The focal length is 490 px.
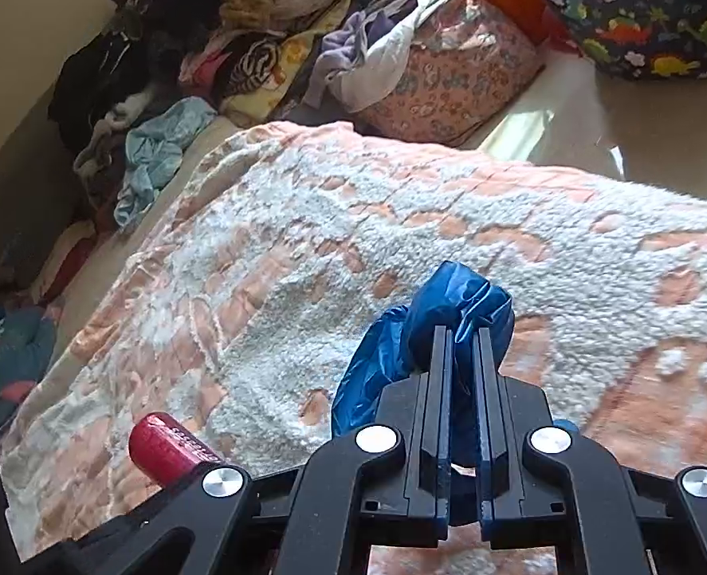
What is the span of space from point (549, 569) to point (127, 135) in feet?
5.054

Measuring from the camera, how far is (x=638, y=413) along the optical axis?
0.483ft

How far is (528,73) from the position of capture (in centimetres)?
122.2

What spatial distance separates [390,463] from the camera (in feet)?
0.263

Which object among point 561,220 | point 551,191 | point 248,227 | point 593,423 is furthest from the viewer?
point 248,227

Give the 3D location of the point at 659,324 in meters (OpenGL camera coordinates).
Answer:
(0.113, -0.017, -0.158)

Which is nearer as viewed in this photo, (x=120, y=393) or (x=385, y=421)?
(x=385, y=421)

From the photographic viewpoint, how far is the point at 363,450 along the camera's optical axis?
0.081 meters

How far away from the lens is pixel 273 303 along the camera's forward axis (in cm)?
34.2

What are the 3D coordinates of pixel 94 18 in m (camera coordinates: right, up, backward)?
(-1.285, 1.149, -1.795)

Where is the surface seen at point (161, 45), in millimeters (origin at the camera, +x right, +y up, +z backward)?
(-691, 768, -1422)

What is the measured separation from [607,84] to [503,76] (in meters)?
0.300

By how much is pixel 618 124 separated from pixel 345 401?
1.025m

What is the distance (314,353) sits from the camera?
0.293 meters

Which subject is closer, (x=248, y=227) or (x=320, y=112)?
(x=248, y=227)

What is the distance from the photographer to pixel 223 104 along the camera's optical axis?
1535 millimetres

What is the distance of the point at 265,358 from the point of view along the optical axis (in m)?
0.323

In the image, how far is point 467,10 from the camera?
1142 millimetres

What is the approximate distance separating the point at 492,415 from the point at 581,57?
4.504 ft

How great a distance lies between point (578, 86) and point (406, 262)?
1.088 metres

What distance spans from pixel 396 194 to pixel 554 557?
25.3 centimetres

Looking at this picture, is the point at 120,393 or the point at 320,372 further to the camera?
the point at 120,393

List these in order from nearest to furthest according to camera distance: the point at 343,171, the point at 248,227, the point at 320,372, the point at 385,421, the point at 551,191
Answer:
the point at 385,421
the point at 551,191
the point at 320,372
the point at 343,171
the point at 248,227
